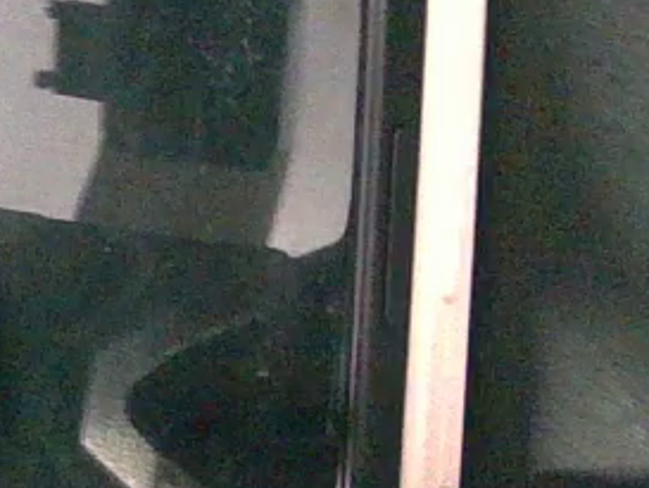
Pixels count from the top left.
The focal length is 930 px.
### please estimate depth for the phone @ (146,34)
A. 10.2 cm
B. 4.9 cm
A. 10.2 cm

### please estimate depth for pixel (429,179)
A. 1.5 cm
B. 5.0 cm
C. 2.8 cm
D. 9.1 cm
D. 9.1 cm

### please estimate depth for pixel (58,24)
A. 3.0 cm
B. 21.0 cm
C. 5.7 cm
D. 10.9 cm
D. 10.9 cm

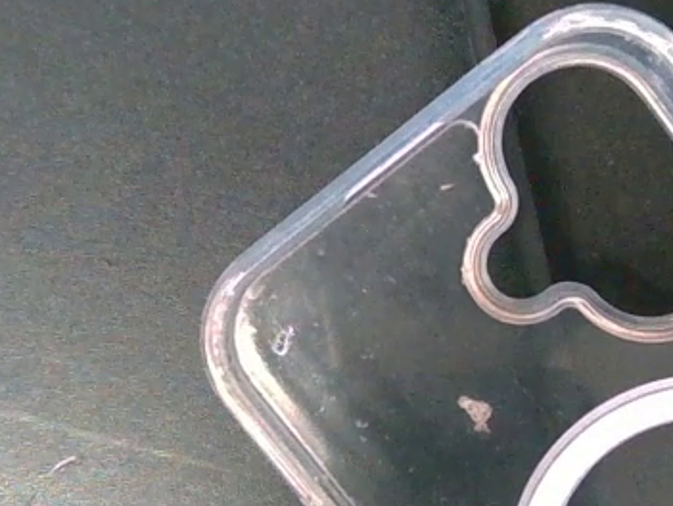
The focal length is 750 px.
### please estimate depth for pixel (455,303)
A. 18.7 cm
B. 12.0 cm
B. 12.0 cm

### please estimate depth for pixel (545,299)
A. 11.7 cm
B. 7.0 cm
A. 11.7 cm

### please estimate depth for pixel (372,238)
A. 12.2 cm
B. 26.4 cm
A. 12.2 cm

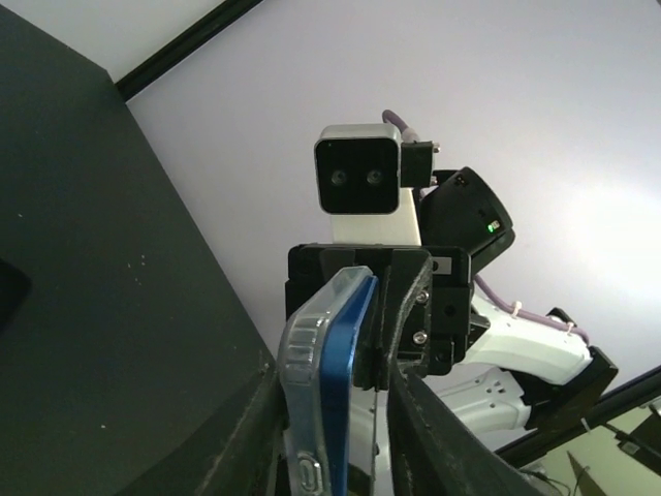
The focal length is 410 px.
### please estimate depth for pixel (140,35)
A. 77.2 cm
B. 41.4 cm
A. 77.2 cm

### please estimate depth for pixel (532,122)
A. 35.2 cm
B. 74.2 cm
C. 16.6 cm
B. 74.2 cm

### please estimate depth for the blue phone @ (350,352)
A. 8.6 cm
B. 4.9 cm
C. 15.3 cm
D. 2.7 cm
A. 8.6 cm

